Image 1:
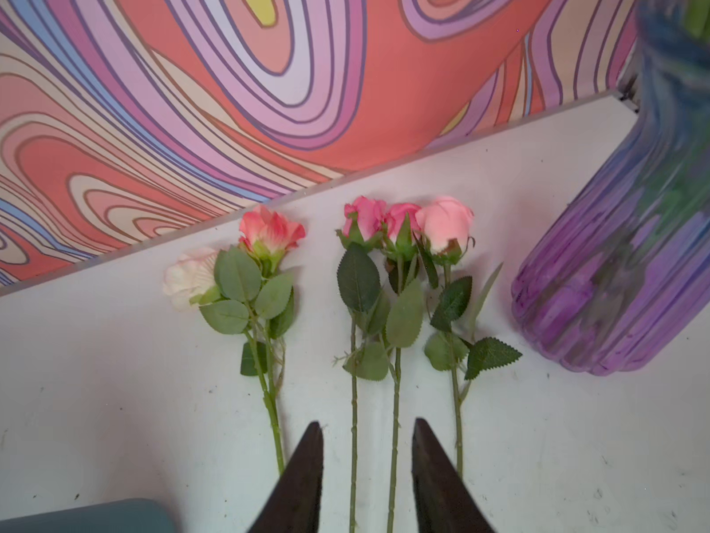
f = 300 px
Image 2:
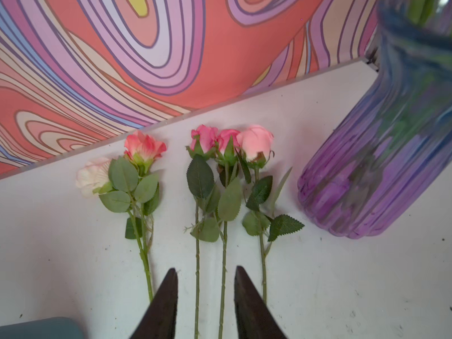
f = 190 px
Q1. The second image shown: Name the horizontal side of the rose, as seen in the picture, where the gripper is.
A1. right

